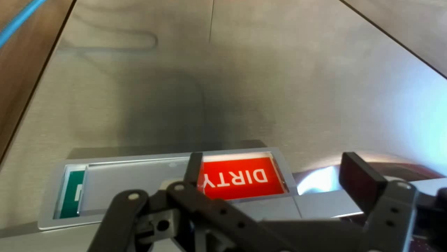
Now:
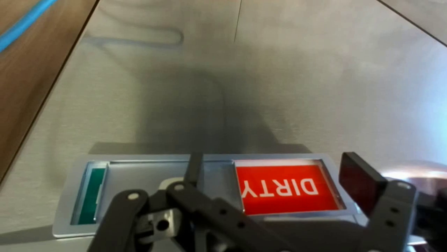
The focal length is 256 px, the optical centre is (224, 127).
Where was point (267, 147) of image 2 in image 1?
[226, 144]
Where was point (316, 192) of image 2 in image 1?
[266, 180]
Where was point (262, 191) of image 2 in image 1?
[220, 182]
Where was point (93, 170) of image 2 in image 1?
[71, 172]
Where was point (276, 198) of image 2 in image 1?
[231, 187]
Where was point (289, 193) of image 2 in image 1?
[242, 182]
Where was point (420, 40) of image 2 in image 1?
[374, 38]
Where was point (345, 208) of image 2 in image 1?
[288, 191]
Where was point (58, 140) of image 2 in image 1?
[38, 148]
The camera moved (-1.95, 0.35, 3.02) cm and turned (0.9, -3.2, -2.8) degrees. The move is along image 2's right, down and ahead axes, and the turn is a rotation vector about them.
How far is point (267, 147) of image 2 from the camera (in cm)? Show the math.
Same point in image 1: (226, 144)
Lens distortion: small
Without the rotation = (226, 144) rotated by (-0.9, 3.2, 2.8) degrees = (239, 149)
Disparity in x = 239 - 267 = -28 px
Pixels from centre = 239 - 224 = 15 px
Depth = (focal length · move right - pixels from centre · move ahead) / disparity = (256 · (-1.95) - 15 · 3.02) / (-28) = (-499.2 - 45.3) / (-28) = -544.5 / (-28) = 19.4 cm
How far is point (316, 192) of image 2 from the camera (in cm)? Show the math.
Same point in image 1: (266, 180)
Lens distortion: small
Without the rotation = (266, 180) rotated by (-0.9, 3.2, 2.8) degrees = (278, 187)
Disparity in x = 278 - 316 = -38 px
Pixels from centre = 278 - 224 = 54 px
Depth = (focal length · move right - pixels from centre · move ahead) / disparity = (256 · (-1.95) - 54 · 3.02) / (-38) = (-499.2 - 163.08) / (-38) = -662.28 / (-38) = 17.4 cm
